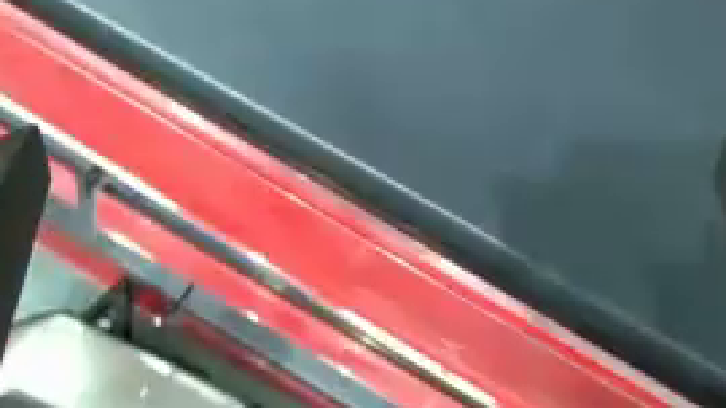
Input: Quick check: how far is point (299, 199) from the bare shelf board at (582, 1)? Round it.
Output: about 9 centimetres
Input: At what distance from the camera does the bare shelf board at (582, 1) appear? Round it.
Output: about 24 centimetres
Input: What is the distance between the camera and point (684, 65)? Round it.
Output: about 23 centimetres
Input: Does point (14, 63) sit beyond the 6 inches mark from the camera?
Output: yep
